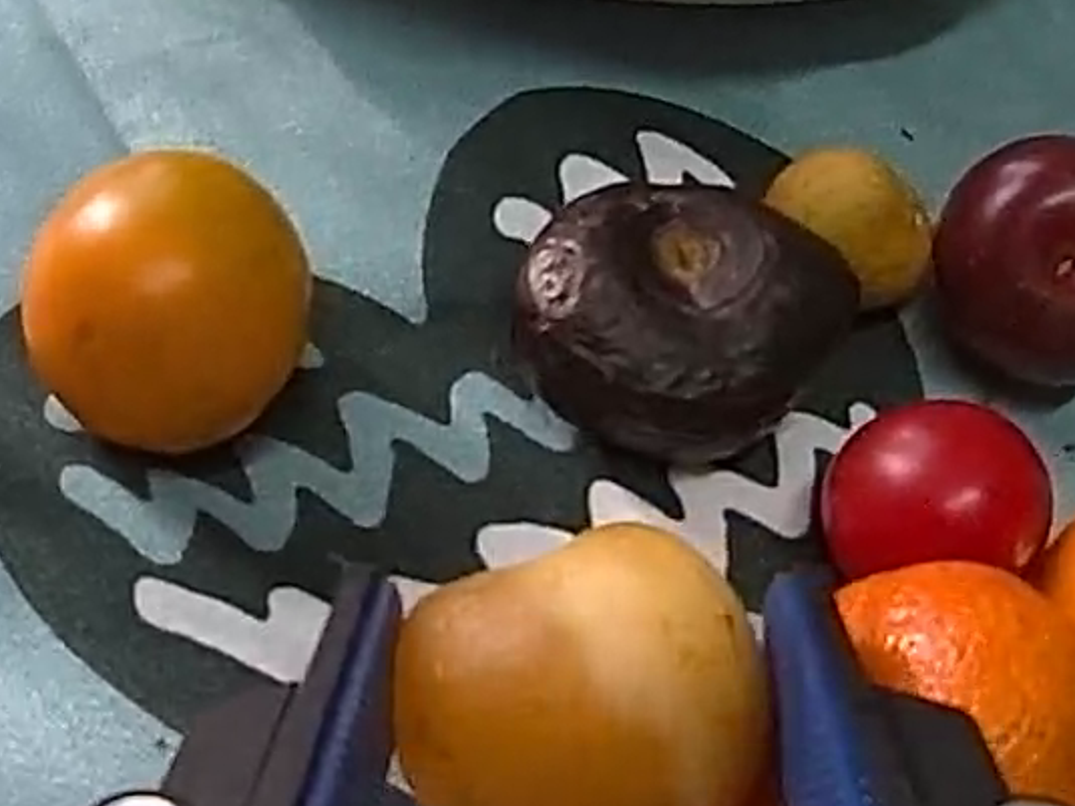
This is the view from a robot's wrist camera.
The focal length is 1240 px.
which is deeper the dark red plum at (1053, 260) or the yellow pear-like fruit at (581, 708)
the dark red plum
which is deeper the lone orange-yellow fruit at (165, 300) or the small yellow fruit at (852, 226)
the small yellow fruit
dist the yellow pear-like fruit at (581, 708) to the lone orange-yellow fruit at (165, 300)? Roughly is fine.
3 inches
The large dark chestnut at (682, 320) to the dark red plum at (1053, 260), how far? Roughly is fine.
2 inches
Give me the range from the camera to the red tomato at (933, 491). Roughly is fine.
6 inches
